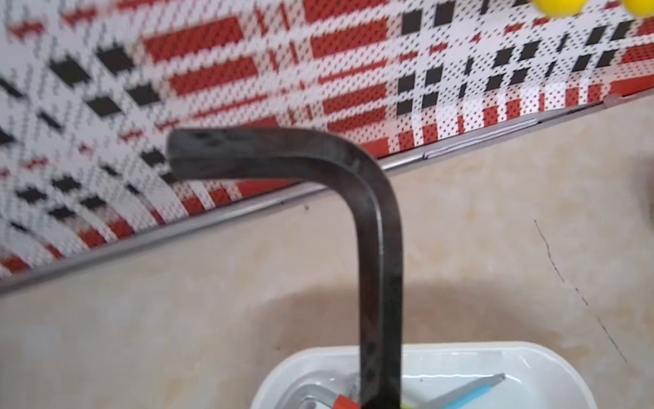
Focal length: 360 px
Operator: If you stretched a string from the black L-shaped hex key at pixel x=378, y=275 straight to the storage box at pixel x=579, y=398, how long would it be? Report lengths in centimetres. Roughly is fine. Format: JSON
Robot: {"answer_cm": 26}
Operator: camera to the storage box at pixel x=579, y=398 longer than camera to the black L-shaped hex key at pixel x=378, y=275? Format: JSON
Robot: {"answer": true}
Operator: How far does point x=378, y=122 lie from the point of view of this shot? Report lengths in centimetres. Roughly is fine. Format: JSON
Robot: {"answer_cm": 42}
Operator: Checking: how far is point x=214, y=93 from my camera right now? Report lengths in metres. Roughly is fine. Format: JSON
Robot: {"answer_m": 0.33}
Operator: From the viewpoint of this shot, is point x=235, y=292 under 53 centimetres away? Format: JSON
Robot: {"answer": true}
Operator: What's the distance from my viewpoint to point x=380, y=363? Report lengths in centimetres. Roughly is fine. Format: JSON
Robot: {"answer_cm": 8}
